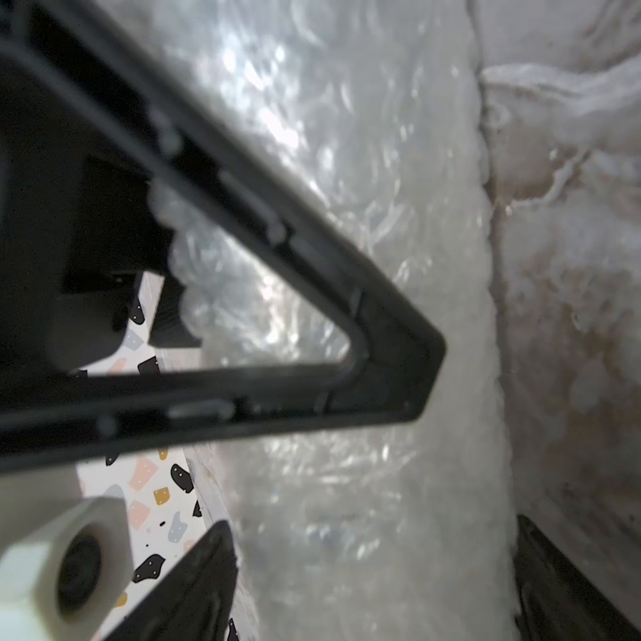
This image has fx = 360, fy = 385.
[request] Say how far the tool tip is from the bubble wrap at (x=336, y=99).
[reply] Roughly 9.3cm.
